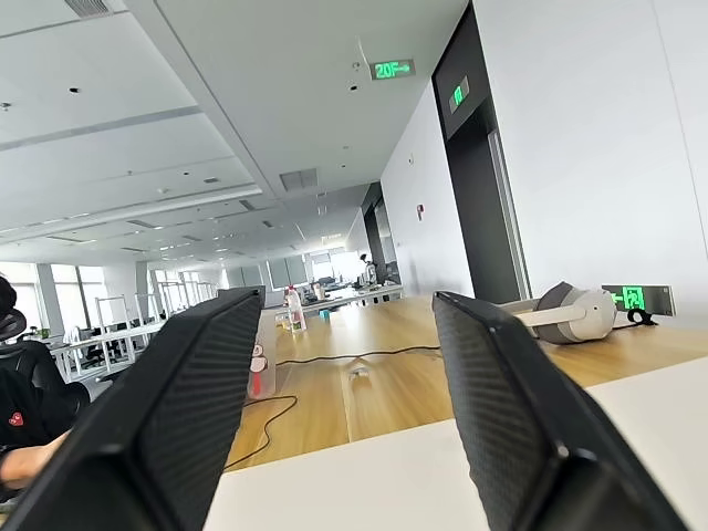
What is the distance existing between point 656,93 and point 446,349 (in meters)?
1.44

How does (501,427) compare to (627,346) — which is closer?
(501,427)

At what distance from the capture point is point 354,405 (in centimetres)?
55.1

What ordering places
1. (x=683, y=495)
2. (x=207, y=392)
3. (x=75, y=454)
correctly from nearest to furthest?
1. (x=75, y=454)
2. (x=207, y=392)
3. (x=683, y=495)

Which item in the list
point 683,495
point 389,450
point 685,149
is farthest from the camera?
point 685,149

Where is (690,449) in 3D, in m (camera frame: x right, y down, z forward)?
(0.295, 0.147, 0.290)

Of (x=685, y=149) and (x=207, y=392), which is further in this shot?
(x=685, y=149)

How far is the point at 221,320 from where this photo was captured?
0.07m

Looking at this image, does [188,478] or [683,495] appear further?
[683,495]

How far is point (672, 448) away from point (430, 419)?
0.24 m

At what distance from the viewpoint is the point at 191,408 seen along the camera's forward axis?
63 millimetres

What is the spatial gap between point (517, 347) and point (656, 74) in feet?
4.77

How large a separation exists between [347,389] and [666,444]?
0.45 m

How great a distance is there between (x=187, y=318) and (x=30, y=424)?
1.02 metres

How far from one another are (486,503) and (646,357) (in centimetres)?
62.9

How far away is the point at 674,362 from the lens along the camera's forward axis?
0.49 meters

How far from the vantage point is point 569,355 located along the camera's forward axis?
600 mm

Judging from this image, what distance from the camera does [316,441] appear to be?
44.8 cm

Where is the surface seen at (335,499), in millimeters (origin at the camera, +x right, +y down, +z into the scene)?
(-20, 205, 319)

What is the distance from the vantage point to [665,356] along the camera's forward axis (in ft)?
1.70

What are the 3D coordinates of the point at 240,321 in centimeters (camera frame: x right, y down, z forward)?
(-2.9, 0.9, 8.4)

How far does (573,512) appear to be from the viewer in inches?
1.88

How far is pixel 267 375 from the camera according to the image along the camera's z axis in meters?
0.65
